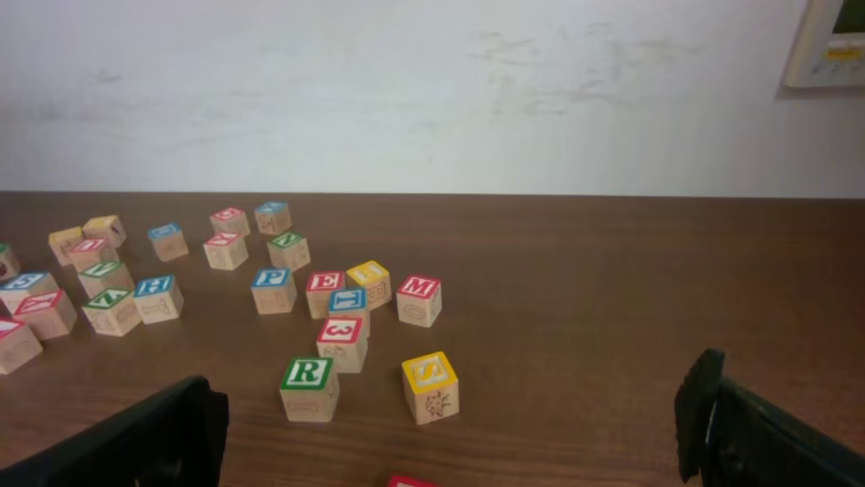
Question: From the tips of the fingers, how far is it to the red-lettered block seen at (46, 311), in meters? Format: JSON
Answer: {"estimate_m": 0.440}

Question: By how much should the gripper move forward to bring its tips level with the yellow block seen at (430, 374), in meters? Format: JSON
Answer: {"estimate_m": 0.158}

